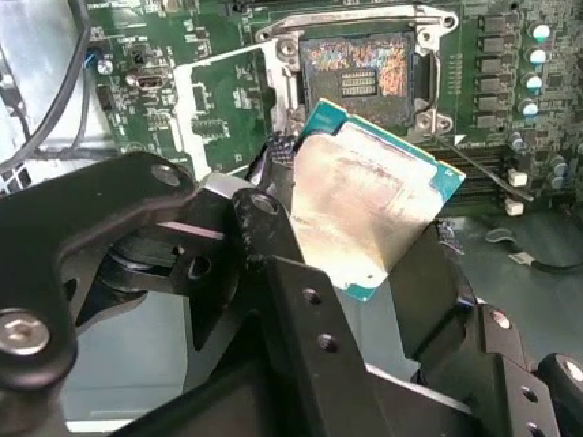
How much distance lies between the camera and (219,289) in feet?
0.358

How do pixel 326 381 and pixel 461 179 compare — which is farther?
pixel 461 179

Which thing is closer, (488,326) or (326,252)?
(488,326)

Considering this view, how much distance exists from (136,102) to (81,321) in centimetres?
23.3

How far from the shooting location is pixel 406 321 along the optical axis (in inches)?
5.38

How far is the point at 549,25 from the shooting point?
269mm

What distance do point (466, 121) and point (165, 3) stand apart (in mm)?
171

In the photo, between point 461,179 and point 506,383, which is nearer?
point 506,383

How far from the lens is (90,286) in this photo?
0.327 feet

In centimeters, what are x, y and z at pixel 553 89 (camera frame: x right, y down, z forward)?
(14.2, -7.0, 28.7)

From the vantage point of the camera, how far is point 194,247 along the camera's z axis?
107 millimetres

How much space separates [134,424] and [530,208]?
1.034 ft

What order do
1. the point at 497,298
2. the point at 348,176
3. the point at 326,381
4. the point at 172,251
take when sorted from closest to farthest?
the point at 326,381, the point at 172,251, the point at 348,176, the point at 497,298

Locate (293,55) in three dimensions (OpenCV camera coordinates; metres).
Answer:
(0.001, -0.083, 0.280)

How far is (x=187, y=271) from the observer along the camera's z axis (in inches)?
4.26

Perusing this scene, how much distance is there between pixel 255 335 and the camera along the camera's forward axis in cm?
8.8

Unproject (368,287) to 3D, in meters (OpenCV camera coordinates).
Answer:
(0.023, 0.021, 0.162)

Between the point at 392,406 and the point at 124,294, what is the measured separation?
2.10 inches

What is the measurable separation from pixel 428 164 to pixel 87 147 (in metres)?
0.261

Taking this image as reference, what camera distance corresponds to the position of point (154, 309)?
0.298 metres

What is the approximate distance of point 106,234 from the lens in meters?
0.086

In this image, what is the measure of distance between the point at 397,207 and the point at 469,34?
0.569ft

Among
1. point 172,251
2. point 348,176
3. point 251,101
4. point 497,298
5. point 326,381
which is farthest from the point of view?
point 251,101
